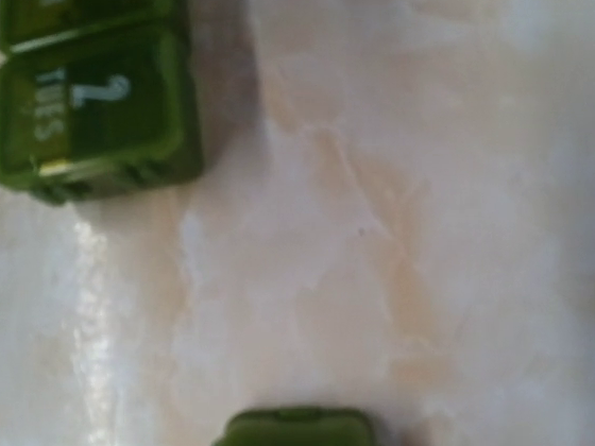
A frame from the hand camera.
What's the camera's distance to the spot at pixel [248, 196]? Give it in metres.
The spot at pixel [248, 196] sits about 0.115 metres away.
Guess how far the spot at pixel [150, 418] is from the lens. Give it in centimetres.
Its depth is about 10.7 centimetres.
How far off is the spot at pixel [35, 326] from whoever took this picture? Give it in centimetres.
Roughly 11.4 centimetres from the viewpoint.
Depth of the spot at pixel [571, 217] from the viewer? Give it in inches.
4.2 inches, roughly.
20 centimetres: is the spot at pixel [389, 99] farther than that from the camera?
No
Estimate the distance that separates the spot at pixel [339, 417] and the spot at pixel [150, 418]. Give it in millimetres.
About 40 millimetres apart.
